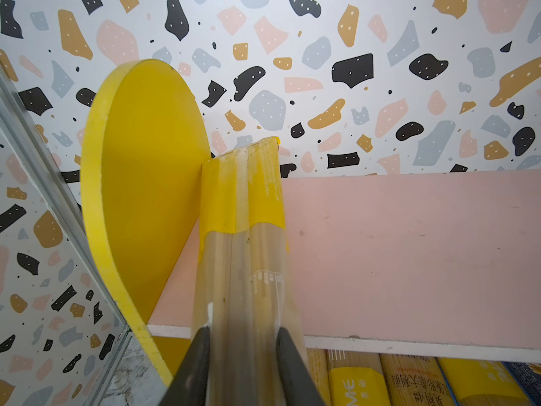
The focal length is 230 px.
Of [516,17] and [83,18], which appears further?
[516,17]

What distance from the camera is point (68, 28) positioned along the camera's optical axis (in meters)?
0.299

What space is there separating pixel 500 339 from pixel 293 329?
0.119 meters

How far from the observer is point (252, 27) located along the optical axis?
31.6 centimetres

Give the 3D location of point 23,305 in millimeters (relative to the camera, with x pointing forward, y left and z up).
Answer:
(344, 433, -166)

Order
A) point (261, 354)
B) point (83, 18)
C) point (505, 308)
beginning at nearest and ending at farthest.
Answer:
1. point (261, 354)
2. point (505, 308)
3. point (83, 18)

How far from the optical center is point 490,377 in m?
0.325

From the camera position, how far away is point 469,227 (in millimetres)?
211

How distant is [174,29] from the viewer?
0.310m

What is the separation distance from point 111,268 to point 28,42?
0.407 m

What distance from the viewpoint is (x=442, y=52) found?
342 millimetres

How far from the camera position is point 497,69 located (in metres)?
0.353

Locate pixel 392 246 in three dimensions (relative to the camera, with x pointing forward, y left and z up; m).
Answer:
(0.192, -0.096, -0.033)

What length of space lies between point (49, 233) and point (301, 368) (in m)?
0.547

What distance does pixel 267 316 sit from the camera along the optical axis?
9.4cm

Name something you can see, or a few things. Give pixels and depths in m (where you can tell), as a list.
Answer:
- yellow-ended spaghetti pack (242, 196)
- yellow side panel (143, 176): 0.139 m

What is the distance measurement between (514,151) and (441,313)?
407 mm

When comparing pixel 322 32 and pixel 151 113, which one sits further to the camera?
pixel 322 32
